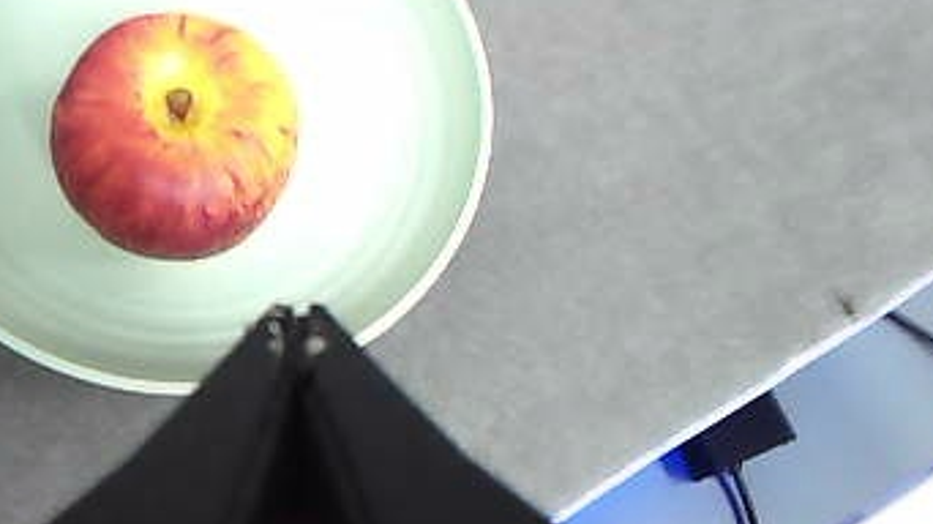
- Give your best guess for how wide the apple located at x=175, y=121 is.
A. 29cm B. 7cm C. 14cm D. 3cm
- B.
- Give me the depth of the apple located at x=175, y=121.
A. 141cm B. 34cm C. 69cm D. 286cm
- B.
